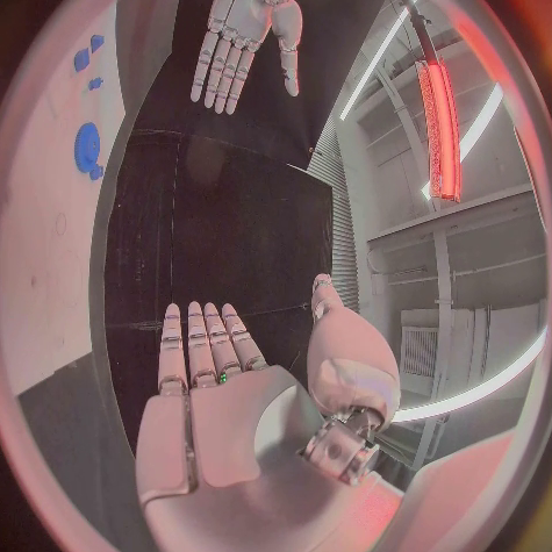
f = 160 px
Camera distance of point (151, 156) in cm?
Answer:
52.8 cm
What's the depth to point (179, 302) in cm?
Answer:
61.9 cm
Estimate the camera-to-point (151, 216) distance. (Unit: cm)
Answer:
55.1 cm
